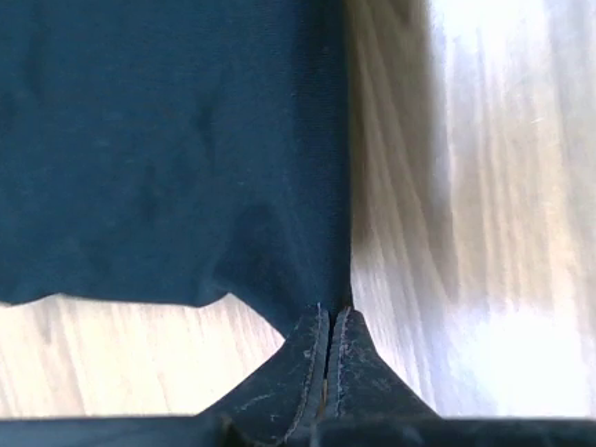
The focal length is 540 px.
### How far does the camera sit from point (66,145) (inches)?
9.4 inches.

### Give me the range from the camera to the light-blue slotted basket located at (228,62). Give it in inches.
Not in this picture.

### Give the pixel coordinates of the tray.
Not in view.

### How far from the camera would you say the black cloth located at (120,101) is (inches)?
8.9 inches.

